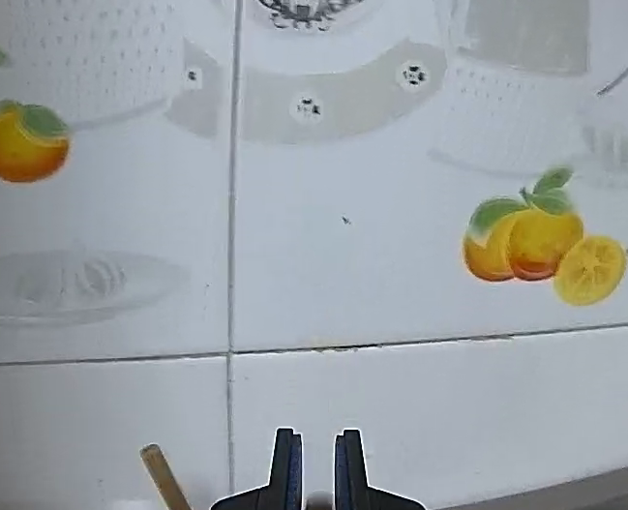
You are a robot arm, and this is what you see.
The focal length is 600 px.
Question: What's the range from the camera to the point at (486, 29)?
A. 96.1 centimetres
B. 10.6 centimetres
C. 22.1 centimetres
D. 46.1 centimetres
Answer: C. 22.1 centimetres

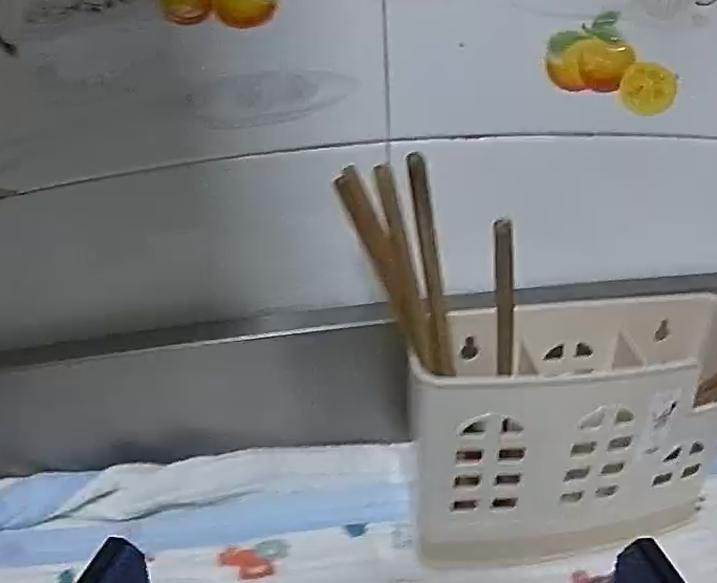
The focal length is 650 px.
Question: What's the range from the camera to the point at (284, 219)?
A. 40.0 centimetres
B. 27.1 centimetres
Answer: A. 40.0 centimetres

